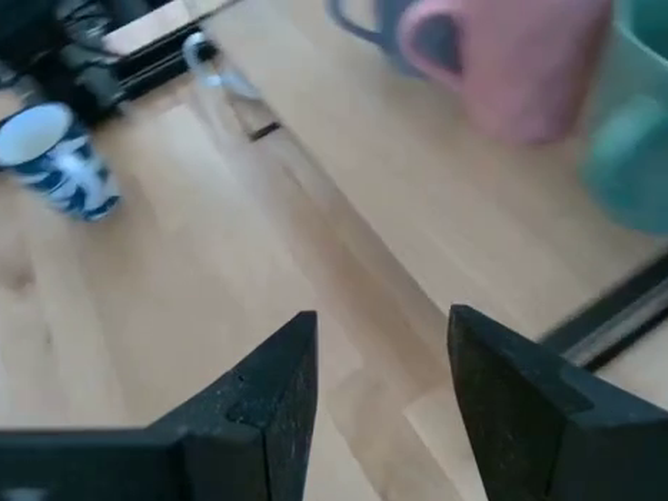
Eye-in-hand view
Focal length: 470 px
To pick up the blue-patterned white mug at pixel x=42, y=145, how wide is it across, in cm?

7.5

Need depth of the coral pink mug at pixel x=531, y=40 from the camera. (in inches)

8.5

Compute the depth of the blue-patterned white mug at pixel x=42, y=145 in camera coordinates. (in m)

0.434

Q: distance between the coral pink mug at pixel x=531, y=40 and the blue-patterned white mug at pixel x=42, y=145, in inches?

16.8

